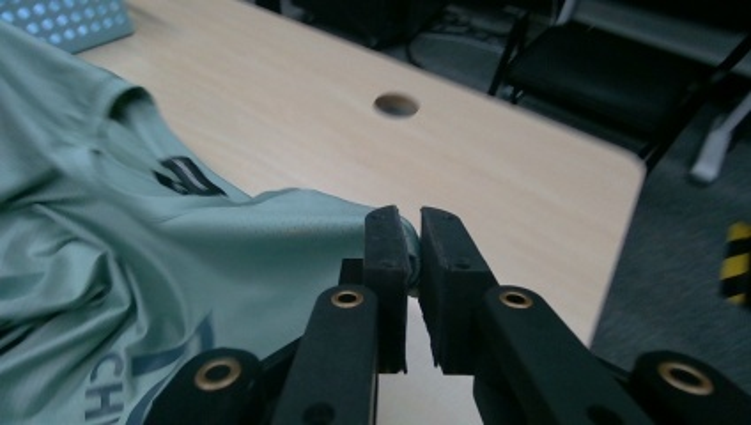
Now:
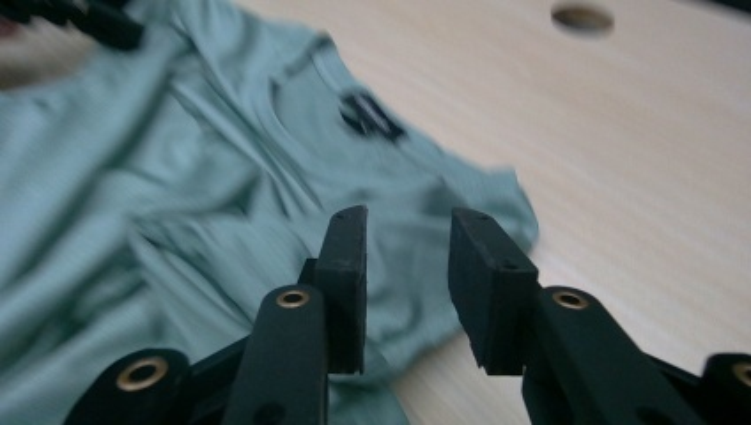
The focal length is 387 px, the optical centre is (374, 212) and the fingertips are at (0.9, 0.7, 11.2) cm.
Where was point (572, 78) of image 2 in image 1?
[383, 151]
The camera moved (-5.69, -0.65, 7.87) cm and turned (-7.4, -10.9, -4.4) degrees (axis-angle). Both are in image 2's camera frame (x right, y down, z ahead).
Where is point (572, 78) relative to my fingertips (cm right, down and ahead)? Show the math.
Same point in image 1: (383, 151)
Lens distortion: small
With the camera's turn undone = (383, 151) rotated by (7.4, 10.9, 4.4) degrees = (466, 100)
Parallax in x = 466 − 572 = -106 px
Pixels from centre = 466 − 374 = 92 px
Depth = (focal length × move right − pixels from centre × move ahead) ÷ parallax = (387 × (-5.69) − 92 × 7.87) ÷ (-106) = (-2202.03 − 724.04) ÷ (-106) = -2926.07 ÷ (-106) = 27.6 cm
Right of the camera ≈ 14.3 cm
Down from the camera ≈ -9.6 cm
Offset = (right, down, depth) − fingertips = (14.3, -9.6, 27.6) − (0.9, 0.7, 11.2) = (13.4, -10.3, 16.4) cm
Between the fingers? no
